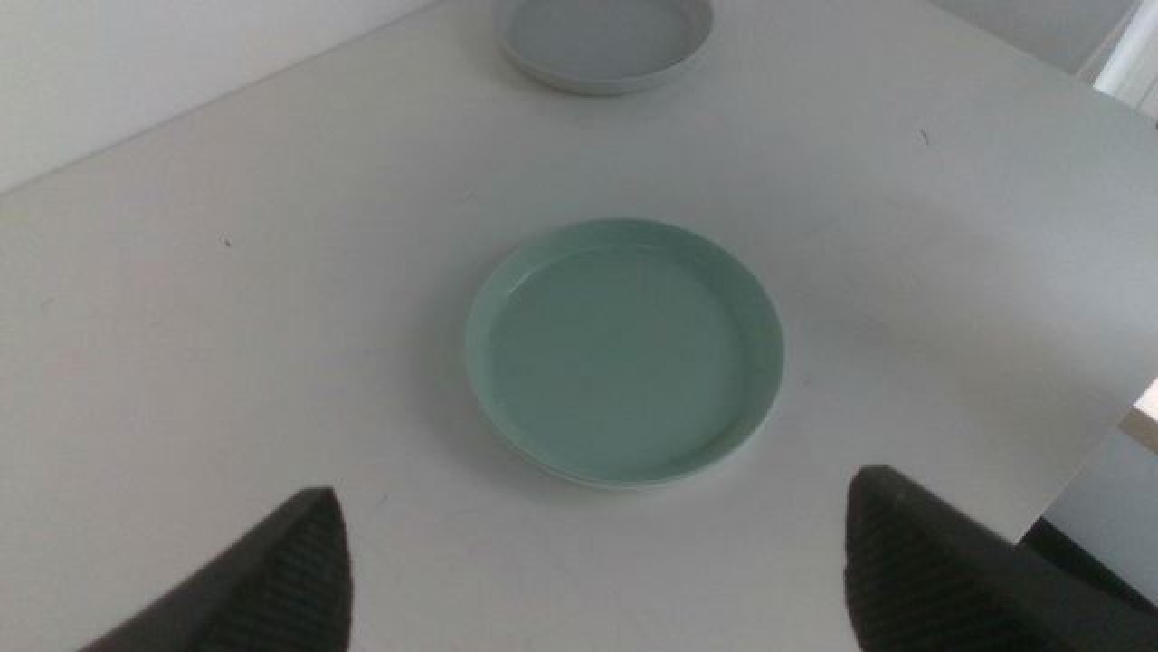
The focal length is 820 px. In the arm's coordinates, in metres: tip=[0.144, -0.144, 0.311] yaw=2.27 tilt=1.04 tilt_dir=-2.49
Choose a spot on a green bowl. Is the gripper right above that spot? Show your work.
Green bowl: pixel (623, 348)
Where the gripper would land: below the image
Error right in the image ~ 0.039 m
Error up in the image ~ 0.244 m
Image right, in the arm's axes = (cos(yaw), sin(yaw)) = (cos(2.27), sin(2.27)) = (-0.644, 0.765)
Image up, in the arm's axes = (-sin(yaw), cos(yaw)) = (-0.765, -0.644)
Move = error right * image right + error up * image up = 0.039 * (-0.644, 0.765) + 0.244 * (-0.765, -0.644) = (-0.212, -0.127) m
Target = tip + move = (0.144, -0.144) + (-0.212, -0.127) = (-0.068, -0.271) m
Distance to move = sqrt((-0.212)**2 + (-0.127)**2) = 0.247 m
Lined up (within 0.02 m)? 0.247 >= 0.02, so no
